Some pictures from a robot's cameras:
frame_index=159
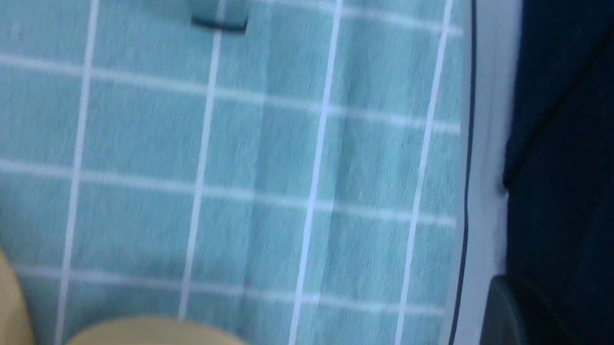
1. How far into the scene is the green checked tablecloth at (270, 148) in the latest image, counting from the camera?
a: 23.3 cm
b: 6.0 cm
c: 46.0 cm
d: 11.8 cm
a
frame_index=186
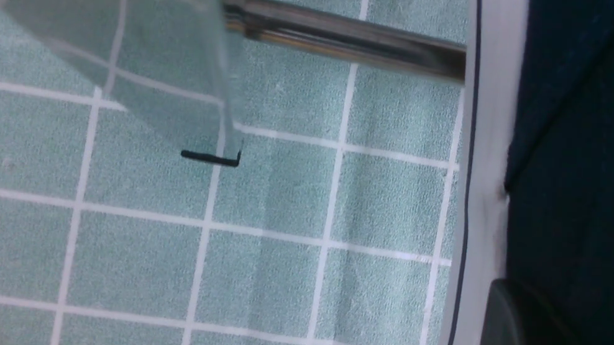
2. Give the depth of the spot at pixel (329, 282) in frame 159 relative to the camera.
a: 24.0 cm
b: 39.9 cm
a
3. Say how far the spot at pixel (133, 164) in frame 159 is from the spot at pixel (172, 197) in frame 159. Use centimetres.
2.0 cm
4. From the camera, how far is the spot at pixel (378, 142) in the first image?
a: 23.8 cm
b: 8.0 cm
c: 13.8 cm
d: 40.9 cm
a
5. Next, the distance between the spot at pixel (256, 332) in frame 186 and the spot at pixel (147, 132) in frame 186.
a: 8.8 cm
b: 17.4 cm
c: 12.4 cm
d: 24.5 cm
a
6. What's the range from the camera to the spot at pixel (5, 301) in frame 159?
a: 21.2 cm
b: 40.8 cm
a
